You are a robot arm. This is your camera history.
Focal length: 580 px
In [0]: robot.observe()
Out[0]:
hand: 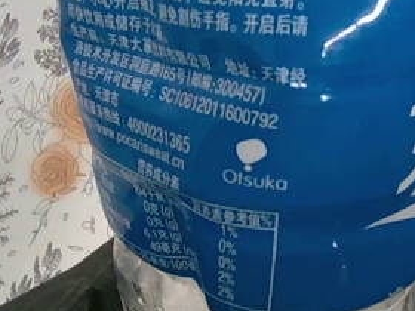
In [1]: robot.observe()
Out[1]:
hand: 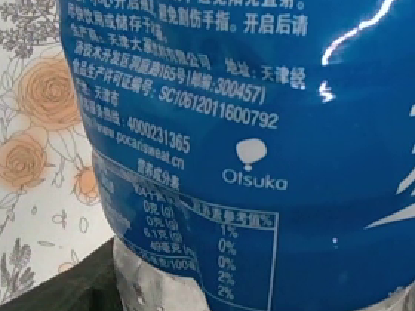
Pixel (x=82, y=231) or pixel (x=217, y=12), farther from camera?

pixel (x=82, y=231)

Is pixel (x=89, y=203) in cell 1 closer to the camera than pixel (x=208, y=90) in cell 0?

no

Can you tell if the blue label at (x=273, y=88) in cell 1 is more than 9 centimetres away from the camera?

no

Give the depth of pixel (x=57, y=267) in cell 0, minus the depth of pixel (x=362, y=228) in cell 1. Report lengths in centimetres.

27.0

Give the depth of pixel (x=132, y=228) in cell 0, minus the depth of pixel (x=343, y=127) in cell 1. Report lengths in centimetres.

2.1

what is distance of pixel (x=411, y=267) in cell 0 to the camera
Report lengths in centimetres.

7.8

